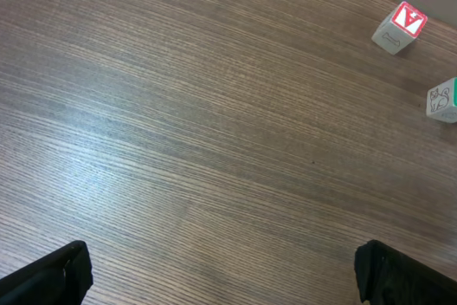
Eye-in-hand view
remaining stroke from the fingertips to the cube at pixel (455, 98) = 7.1 in
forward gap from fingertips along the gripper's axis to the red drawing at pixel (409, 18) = 8.8 in
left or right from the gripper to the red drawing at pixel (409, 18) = right
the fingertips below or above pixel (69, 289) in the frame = above
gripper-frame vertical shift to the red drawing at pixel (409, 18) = 2.9 in up
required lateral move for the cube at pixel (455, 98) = right
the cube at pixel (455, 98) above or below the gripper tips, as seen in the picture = above
